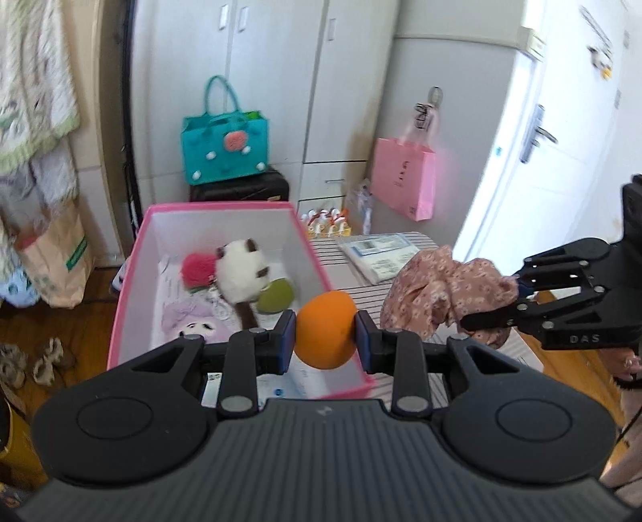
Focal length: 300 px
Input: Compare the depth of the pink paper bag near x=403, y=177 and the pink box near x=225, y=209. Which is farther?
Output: the pink paper bag
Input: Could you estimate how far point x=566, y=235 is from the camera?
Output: 126.1 cm
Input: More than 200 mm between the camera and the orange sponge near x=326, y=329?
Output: no
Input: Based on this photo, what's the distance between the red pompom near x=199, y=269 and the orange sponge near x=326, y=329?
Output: 29.2 cm
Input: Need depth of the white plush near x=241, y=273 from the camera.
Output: 36.3 cm
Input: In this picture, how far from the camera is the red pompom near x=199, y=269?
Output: 37.9 cm
